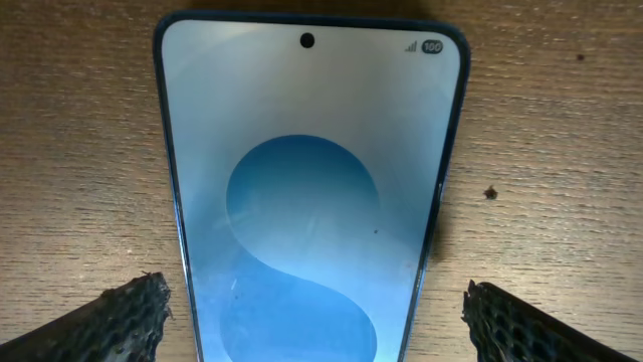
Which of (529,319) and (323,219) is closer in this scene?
(529,319)

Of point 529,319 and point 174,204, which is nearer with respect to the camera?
point 529,319

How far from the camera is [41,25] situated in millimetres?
86

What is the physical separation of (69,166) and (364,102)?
0.306ft

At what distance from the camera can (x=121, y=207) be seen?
107 millimetres

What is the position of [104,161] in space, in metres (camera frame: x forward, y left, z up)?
(0.100, 0.067, 0.006)

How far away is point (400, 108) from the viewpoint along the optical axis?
0.081 meters

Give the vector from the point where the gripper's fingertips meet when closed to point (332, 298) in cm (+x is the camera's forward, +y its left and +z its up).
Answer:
(0.9, -0.4, -0.3)

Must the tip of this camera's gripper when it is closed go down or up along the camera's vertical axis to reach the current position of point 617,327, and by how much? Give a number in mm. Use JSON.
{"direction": "down", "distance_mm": 18}

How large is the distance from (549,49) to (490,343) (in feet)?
0.257

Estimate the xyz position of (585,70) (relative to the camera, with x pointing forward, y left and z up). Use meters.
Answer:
(0.083, -0.068, 0.029)

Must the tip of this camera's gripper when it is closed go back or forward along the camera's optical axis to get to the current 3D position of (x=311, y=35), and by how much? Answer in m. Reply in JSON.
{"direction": "back", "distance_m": 0.019}

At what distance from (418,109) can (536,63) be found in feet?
0.110

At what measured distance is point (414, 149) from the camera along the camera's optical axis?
85 mm

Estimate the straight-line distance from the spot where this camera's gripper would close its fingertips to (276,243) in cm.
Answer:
2.0

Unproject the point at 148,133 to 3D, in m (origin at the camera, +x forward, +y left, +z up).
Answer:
(0.096, 0.051, 0.014)

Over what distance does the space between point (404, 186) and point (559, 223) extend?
2.12 inches

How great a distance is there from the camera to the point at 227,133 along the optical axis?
86 mm

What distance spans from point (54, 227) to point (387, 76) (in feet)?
0.392

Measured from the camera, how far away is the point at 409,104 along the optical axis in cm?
8.1

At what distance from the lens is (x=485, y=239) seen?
0.104m

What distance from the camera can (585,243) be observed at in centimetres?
10.3

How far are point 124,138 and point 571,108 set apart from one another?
127 millimetres

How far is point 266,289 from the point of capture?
4.08 inches
